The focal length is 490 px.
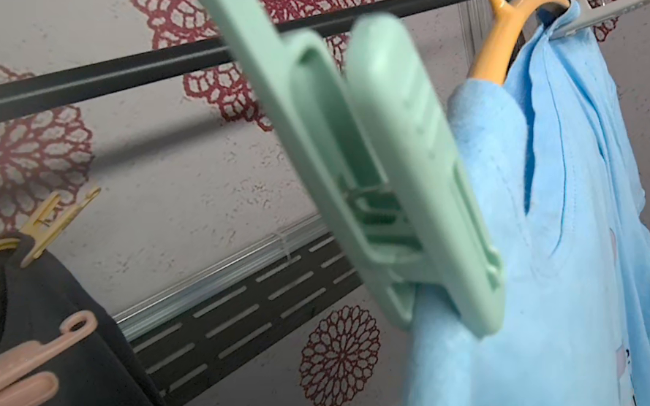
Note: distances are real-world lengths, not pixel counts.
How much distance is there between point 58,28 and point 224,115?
189 mm

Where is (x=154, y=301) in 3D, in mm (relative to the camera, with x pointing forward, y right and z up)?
(668, -196, -110)

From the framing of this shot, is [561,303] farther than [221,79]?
No

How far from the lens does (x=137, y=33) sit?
2.050ft

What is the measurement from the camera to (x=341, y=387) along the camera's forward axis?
0.855 m

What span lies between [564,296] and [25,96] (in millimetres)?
301

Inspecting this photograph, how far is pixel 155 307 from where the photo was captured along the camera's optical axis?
66.3 centimetres

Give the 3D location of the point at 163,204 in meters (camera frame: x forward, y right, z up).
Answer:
(0.671, -0.189, 0.000)

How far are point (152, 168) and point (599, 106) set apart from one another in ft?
1.838

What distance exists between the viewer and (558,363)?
4.73 inches

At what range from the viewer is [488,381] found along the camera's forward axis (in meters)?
0.104

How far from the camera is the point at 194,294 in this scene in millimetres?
682

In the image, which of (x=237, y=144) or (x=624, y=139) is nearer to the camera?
(x=624, y=139)

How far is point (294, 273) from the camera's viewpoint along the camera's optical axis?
721 mm

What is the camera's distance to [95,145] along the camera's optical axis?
628 mm

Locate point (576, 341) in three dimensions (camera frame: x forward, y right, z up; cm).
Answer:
(12.9, 7.1, -3.7)

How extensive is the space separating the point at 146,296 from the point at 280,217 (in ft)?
0.620

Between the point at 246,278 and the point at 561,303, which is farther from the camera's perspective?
the point at 246,278

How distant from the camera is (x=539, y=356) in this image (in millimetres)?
116

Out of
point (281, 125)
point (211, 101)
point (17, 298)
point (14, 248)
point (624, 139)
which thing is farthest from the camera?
point (211, 101)

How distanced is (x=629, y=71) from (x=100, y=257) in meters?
0.798

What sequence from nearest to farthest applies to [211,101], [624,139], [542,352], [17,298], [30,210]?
1. [542,352]
2. [624,139]
3. [17,298]
4. [30,210]
5. [211,101]

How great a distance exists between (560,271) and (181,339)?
581 millimetres
